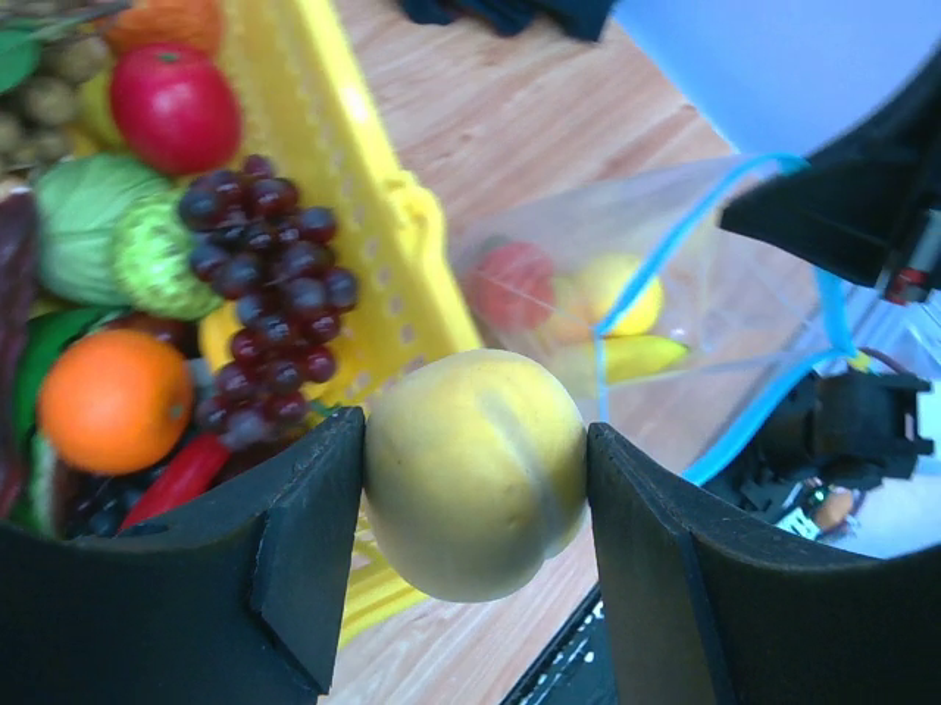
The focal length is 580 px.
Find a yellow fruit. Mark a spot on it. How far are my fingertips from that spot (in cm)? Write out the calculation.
Where the fingertips would meet: at (476, 429), depth ≈ 14.9 cm
Yellow fruit: at (475, 441), depth ≈ 12.5 cm
Ahead = object depth - fingertip depth = 12.5 - 14.9 = -2.4 cm
Right of the fingertips ≈ 0.0 cm
Down from the fingertips ≈ 0.0 cm
Straight-line distance = sqrt(ahead^2 + right^2 + down^2) = sqrt((-2.4)^2 + 0.0^2 + 0.0^2) = 2.4 cm
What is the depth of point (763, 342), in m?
0.592
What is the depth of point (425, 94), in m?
0.552
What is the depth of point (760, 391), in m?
0.575
